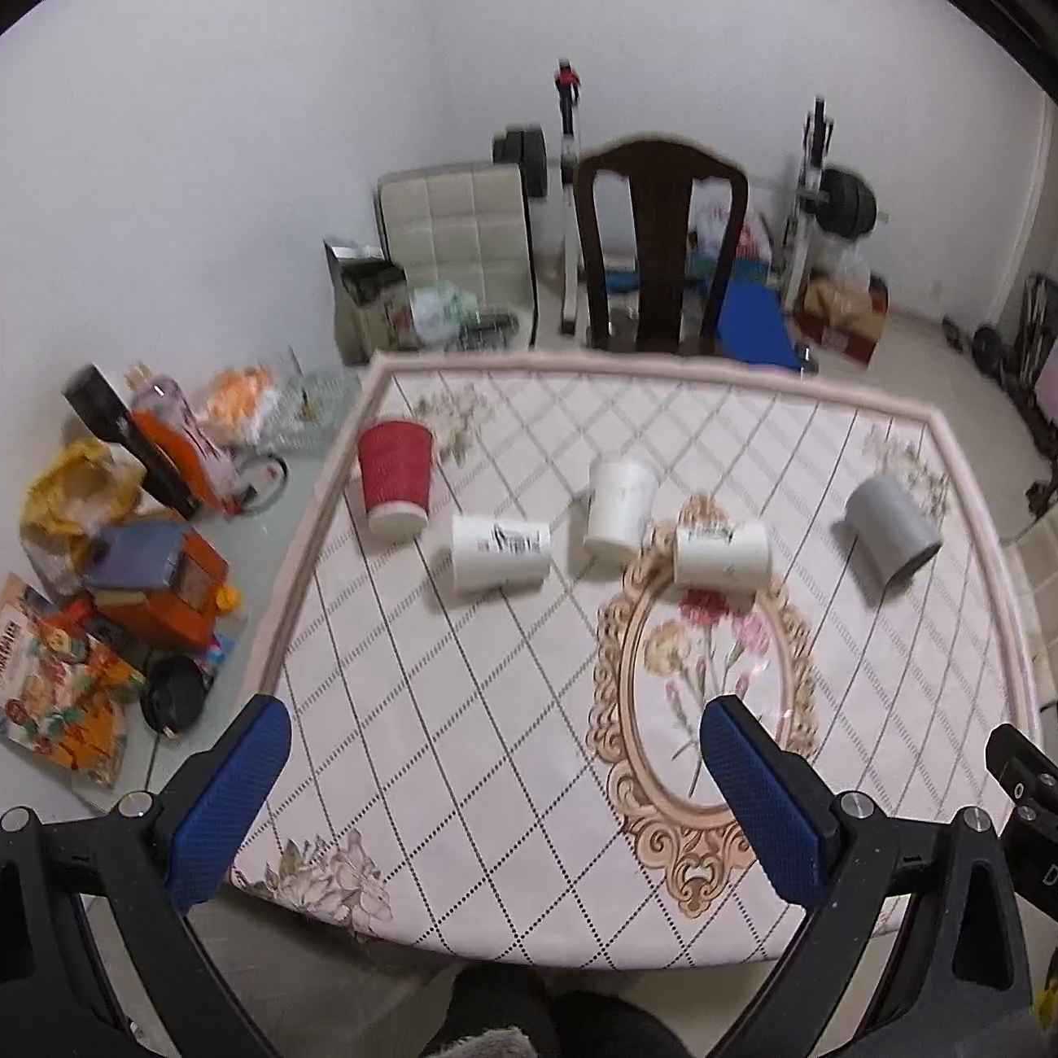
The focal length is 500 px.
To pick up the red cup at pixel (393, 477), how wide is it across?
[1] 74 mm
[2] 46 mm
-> 1
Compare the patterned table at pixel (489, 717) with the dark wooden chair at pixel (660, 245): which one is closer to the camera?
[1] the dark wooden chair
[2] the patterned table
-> 2
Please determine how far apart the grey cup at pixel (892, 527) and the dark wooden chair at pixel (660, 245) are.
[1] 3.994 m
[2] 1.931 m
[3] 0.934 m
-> 3
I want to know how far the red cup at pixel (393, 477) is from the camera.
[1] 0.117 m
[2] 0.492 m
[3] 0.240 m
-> 2
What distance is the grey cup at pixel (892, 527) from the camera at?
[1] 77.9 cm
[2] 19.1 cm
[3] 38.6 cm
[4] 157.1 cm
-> 3
